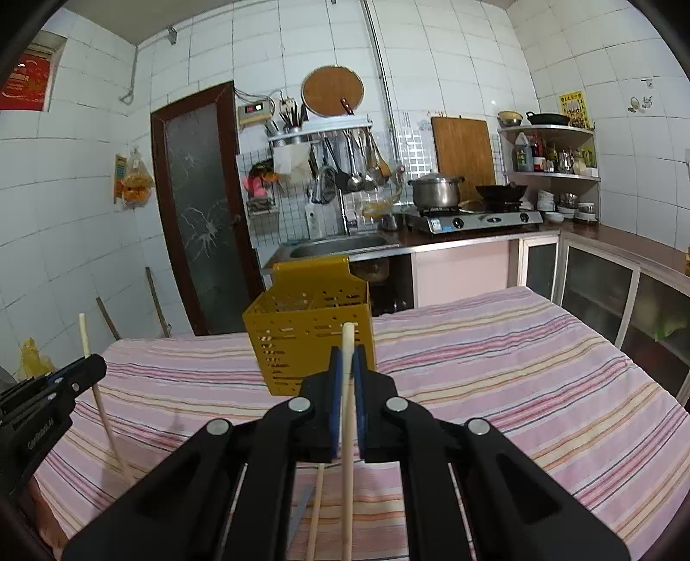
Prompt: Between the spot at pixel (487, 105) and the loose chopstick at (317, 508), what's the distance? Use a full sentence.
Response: The estimated distance from the loose chopstick at (317, 508) to the spot at pixel (487, 105) is 212.9 cm.

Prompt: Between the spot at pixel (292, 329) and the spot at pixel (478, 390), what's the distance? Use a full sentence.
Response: The estimated distance from the spot at pixel (478, 390) to the spot at pixel (292, 329) is 24.0 cm.

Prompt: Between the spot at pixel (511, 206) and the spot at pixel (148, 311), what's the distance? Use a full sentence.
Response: The estimated distance from the spot at pixel (148, 311) to the spot at pixel (511, 206) is 237.7 cm.

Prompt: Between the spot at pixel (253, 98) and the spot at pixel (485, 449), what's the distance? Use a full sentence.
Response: The estimated distance from the spot at pixel (485, 449) to the spot at pixel (253, 98) is 177.0 cm.

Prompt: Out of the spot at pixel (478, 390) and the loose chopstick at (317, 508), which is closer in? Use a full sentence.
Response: Depth-wise, of the spot at pixel (478, 390) and the loose chopstick at (317, 508), the nearer is the loose chopstick at (317, 508).

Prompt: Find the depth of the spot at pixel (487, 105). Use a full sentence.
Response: From the look of it, the spot at pixel (487, 105) is 135.9 cm from the camera.

